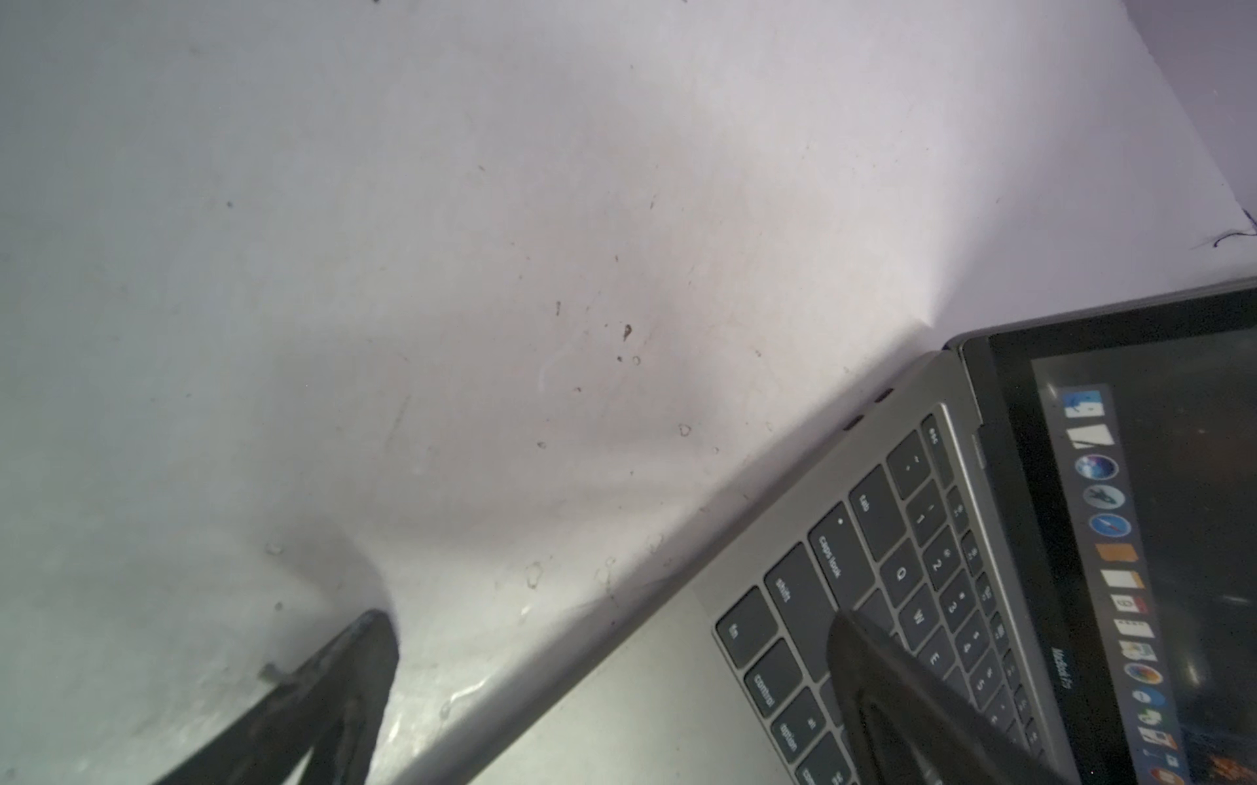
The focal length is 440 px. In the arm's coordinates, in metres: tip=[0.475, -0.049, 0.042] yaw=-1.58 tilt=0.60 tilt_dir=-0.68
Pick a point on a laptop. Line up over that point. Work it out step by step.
Laptop: at (1023, 511)
Where the gripper would land: (587, 593)
Offset right in the picture ≈ 0.163 m
Offset up in the picture ≈ 0.006 m
Picture right, in the arm's axes = (cos(yaw), sin(yaw)) = (cos(-1.58), sin(-1.58)) = (-0.009, -1.000)
Picture up, in the arm's axes = (-sin(yaw), cos(yaw)) = (1.000, -0.009)
Move = offset right × picture right + offset up × picture up = 0.163 × (-0.009, -1.000) + 0.006 × (1.000, -0.009) = (0.005, -0.163) m
Goal = tip + move = (0.475, -0.049) + (0.005, -0.163) = (0.480, -0.212) m
Length of the move = √(0.005² + (-0.163)²) = 0.163 m
Lined up already (within 0.02 m)? 0.163 ≥ 0.02, so no
